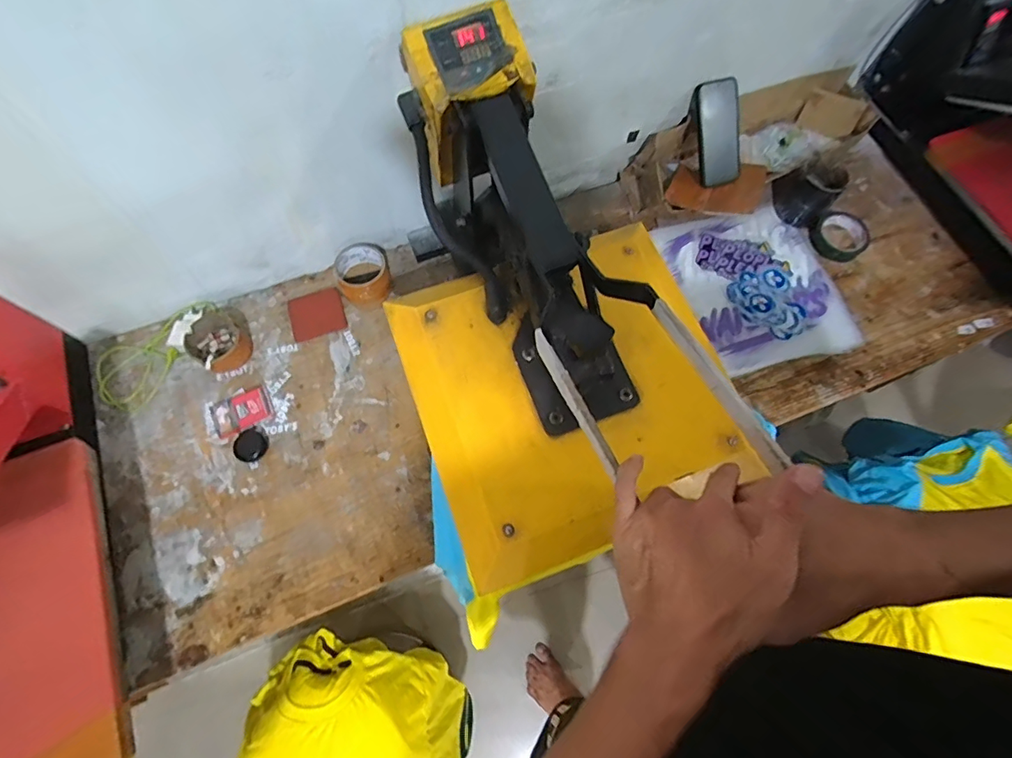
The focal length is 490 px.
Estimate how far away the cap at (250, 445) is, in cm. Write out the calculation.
Endpoints: (232, 445), (269, 445)
Actual span ≈ 5.6 cm
Apparent span = 269 - 232 = 37 px
Distance = focal length · actual span / apparent span = 490 · 5.6 / 37 = 74.2 cm
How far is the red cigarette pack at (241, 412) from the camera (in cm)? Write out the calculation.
Endpoints: (212, 425), (270, 400)
Actual span ≈ 9.9 cm
Apparent span = √((270 - 212)² + (425 - 400)²) = 63 px
Distance = focal length · actual span / apparent span = 490 · 9.9 / 63 = 77.0 cm
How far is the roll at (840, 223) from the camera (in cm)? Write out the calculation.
Endpoints: (808, 236), (870, 236)
Actual span ≈ 11.6 cm
Apparent span = 870 - 808 = 62 px
Distance = focal length · actual span / apparent span = 490 · 11.6 / 62 = 91.7 cm
